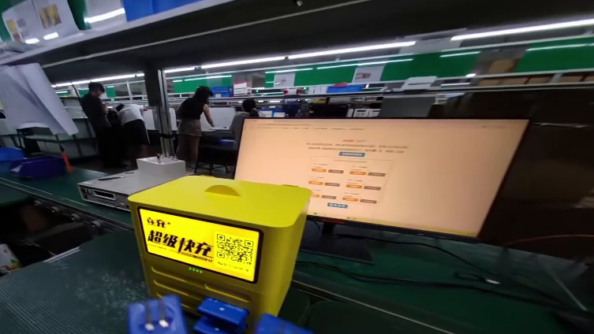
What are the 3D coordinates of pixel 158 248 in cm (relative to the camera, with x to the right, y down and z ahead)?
(-19.8, 15.7, 31.3)

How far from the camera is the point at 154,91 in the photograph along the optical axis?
93.5 centimetres

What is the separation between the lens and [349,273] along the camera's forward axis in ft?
1.827

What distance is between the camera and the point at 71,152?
11.517ft

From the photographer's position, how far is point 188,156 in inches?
144.86

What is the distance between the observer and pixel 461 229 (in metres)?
0.659

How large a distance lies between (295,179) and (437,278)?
40.6 cm

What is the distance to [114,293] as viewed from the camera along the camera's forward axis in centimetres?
36.4

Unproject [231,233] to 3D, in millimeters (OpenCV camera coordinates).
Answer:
(-72, 102, 278)

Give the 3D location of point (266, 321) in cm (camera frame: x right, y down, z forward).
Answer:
(-2.8, 24.7, 27.1)

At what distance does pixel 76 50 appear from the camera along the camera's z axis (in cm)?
70.8

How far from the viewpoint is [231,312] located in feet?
0.991

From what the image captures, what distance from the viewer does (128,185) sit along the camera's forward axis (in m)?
0.802

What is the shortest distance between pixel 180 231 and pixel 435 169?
22.31 inches

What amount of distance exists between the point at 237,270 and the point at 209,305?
10.5 cm
